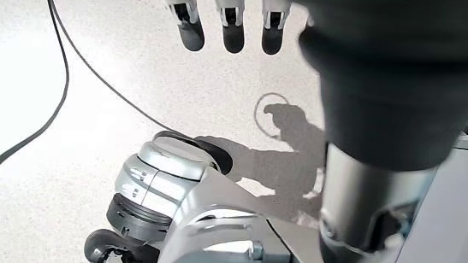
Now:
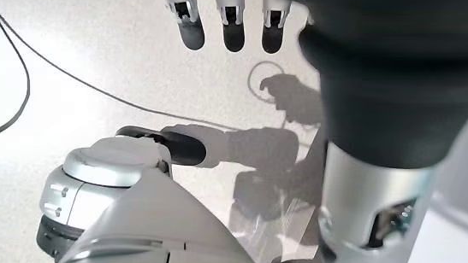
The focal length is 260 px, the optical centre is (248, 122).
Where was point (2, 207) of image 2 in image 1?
[43, 196]
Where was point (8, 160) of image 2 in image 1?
[55, 151]
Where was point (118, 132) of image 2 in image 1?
[158, 135]
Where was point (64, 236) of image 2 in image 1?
[135, 215]
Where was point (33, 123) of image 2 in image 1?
[83, 120]
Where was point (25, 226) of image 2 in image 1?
[60, 216]
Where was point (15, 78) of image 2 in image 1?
[74, 79]
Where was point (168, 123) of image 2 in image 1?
[201, 132]
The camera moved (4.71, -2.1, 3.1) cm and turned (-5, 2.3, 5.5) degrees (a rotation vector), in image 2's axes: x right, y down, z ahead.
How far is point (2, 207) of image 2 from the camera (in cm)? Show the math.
Same point in image 1: (43, 196)
Lens distortion: small
Corrected for the turn = (43, 196) rotated by (5, -2.3, -5.5) degrees = (38, 194)
Shift in x = 38 - 2 = 36 px
Pixels from centre = 38 - 248 = -210 px
Depth = (focal length × move right - pixels from centre × move ahead) / shift = (260 × 4.71 - (-210) × 3.1) / 36 = (1224.6 - (-651)) / 36 = 1875.6 / 36 = 52.1 cm
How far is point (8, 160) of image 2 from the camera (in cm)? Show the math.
Same point in image 1: (55, 151)
Lens distortion: small
Corrected for the turn = (55, 151) rotated by (5, -2.3, -5.5) degrees = (43, 148)
Shift in x = 43 - 8 = 35 px
Pixels from centre = 43 - 248 = -205 px
Depth = (focal length × move right - pixels from centre × move ahead) / shift = (260 × 4.71 - (-205) × 3.1) / 35 = (1224.6 - (-635.5)) / 35 = 1860.1 / 35 = 53.1 cm
